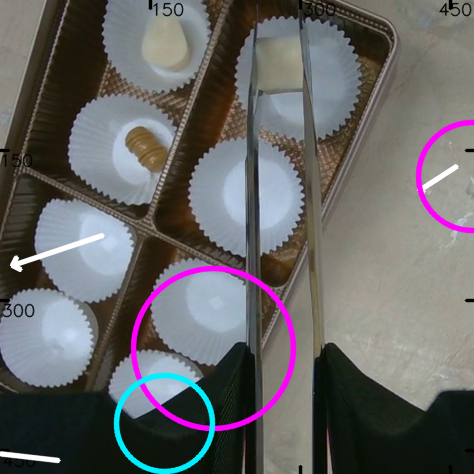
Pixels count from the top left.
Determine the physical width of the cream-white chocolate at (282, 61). Something like 0.018 m.
